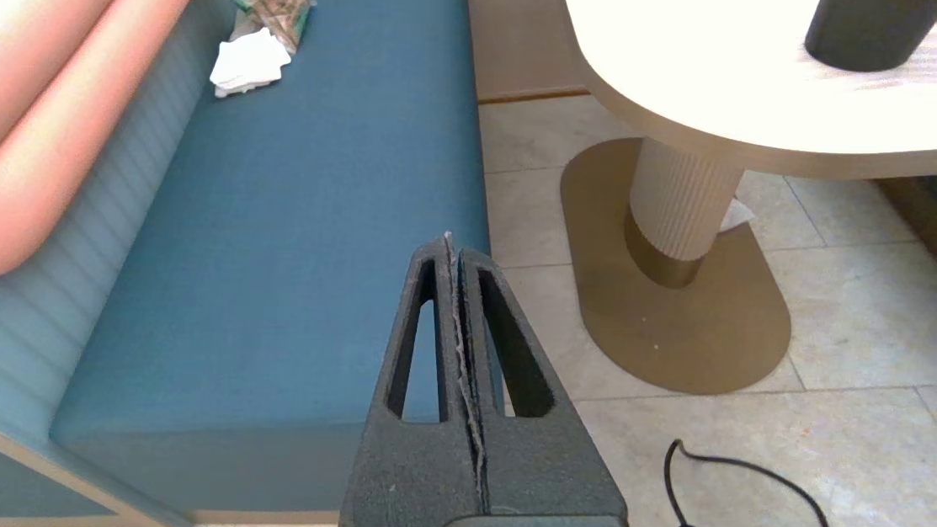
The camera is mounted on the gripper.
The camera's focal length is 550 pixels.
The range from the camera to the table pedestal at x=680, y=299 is 41.1in.
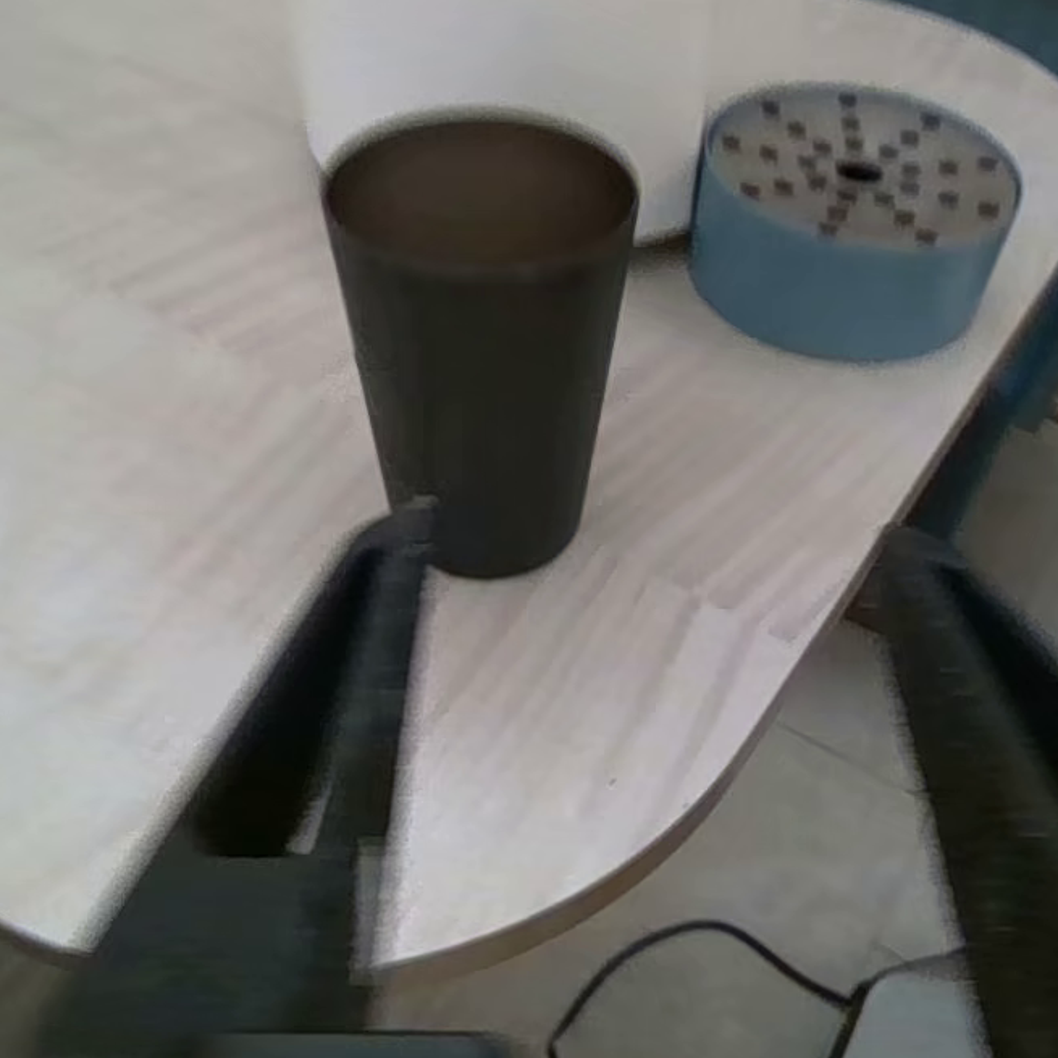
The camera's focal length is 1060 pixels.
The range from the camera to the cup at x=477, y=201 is 12.3in.
